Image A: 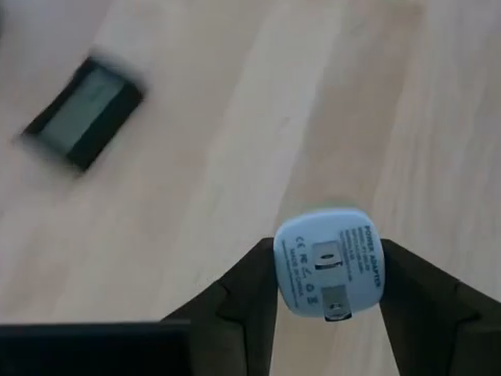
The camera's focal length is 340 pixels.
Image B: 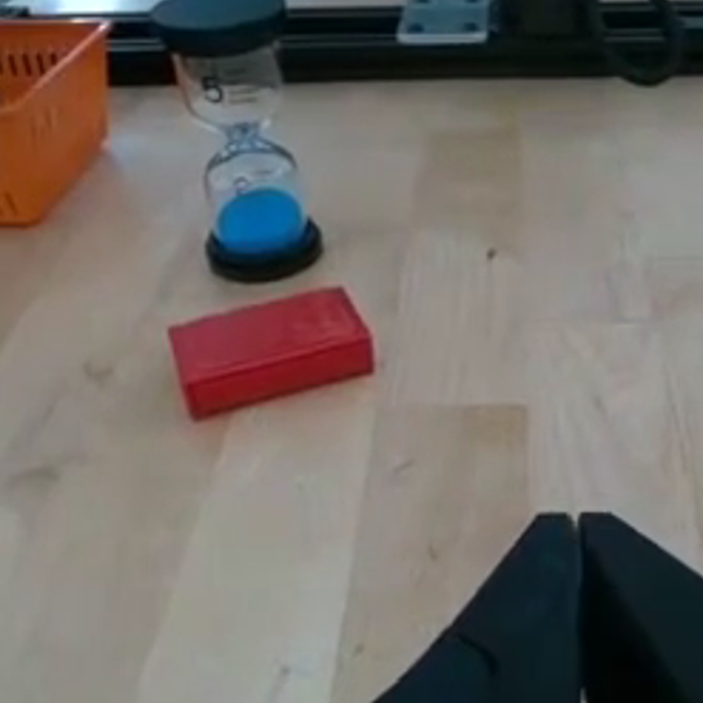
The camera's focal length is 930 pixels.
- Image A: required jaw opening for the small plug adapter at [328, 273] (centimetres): 3
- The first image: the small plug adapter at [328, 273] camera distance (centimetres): 9
